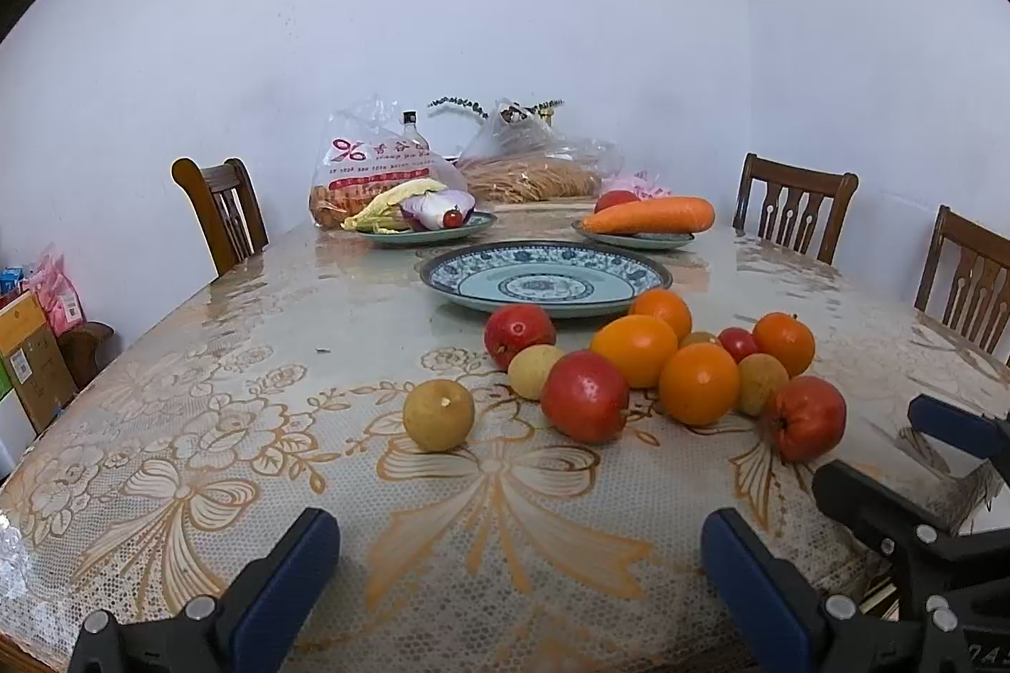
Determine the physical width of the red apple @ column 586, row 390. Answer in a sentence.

That'd be about 0.030 meters.

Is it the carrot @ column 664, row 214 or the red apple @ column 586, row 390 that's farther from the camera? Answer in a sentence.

The more distant is the carrot.

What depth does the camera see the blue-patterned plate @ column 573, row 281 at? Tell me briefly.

About 0.313 meters from the camera.

